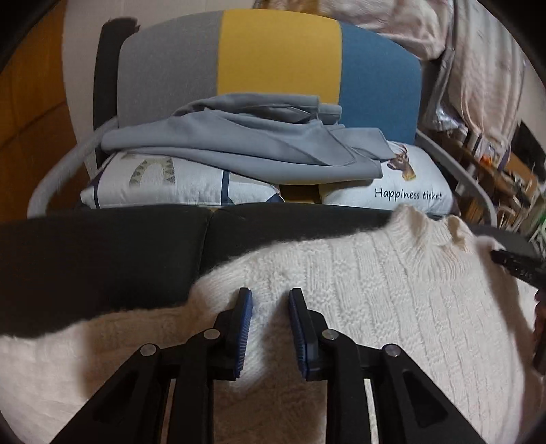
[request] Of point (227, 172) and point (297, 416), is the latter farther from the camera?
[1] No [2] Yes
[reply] 1
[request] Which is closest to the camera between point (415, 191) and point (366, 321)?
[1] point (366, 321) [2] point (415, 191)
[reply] 1
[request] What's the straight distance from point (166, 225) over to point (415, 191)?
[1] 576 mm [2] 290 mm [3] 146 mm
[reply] 1
